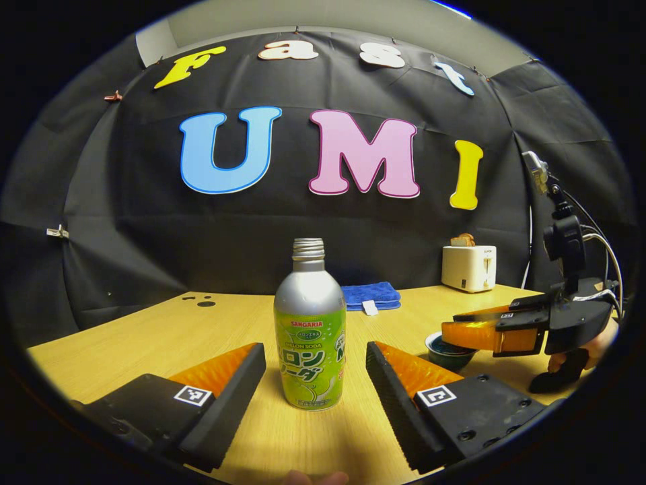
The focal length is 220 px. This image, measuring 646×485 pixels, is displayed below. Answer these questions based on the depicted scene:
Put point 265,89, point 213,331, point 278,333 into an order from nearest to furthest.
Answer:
point 278,333 < point 213,331 < point 265,89

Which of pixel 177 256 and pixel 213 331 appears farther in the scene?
pixel 177 256

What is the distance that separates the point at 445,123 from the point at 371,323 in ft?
2.644

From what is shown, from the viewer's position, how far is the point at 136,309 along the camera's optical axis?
0.485m

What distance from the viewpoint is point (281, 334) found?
0.535ft

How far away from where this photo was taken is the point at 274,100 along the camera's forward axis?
1.697 feet

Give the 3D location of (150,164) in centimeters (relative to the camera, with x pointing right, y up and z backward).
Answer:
(-55.8, 29.4, -49.0)

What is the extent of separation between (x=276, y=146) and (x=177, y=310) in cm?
58.2

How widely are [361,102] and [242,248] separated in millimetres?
641

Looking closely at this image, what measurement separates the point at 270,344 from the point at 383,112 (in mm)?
782

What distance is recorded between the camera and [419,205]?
64.2cm

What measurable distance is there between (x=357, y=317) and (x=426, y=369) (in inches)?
15.93

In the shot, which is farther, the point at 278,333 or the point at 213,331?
the point at 213,331

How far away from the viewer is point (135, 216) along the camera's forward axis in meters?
0.507

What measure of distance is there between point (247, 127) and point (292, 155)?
0.172 m

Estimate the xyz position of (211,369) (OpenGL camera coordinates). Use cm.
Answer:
(-6.6, -8.6, -9.5)

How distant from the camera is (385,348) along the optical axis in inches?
5.19

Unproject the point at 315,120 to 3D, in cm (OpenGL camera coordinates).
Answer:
(-1.7, 40.8, -53.9)

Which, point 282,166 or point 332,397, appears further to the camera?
point 282,166

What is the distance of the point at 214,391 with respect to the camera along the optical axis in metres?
0.074

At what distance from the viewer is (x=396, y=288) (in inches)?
27.09

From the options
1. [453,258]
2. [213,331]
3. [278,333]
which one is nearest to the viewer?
[278,333]

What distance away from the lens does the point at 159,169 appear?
498 mm
